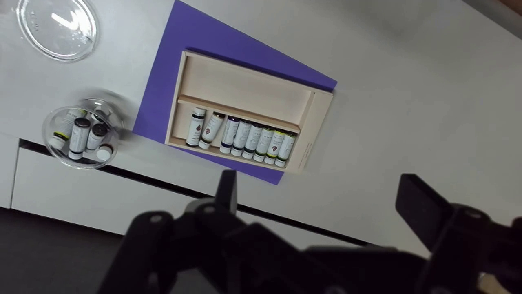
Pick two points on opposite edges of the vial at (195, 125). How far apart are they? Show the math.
Actual size: about 7.7 cm
Edges: (191, 146), (200, 108)
Size in pixels = sqrt((200 - 191)^2 + (146 - 108)^2) = 39 px
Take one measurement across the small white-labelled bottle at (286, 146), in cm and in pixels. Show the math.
Actual size: about 7.8 cm
Edges: (279, 166), (292, 132)
Size in pixels = sqrt((292 - 279)^2 + (166 - 132)^2) = 36 px
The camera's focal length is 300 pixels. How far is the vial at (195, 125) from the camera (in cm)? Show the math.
Distance = focal length * actual size / size in pixels = 300 * 7.7 / 39 = 59.2 cm
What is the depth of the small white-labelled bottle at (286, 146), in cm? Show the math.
Distance = focal length * actual size / size in pixels = 300 * 7.8 / 36 = 65.0 cm
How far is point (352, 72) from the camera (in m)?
0.59
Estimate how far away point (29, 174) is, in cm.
60.6
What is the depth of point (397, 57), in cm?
58.4
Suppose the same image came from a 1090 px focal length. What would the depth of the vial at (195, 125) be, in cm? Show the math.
Distance = focal length * actual size / size in pixels = 1090 * 7.7 / 39 = 215.2 cm
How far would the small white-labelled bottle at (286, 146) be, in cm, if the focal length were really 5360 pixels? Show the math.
Distance = focal length * actual size / size in pixels = 5360 * 7.8 / 36 = 1161.3 cm
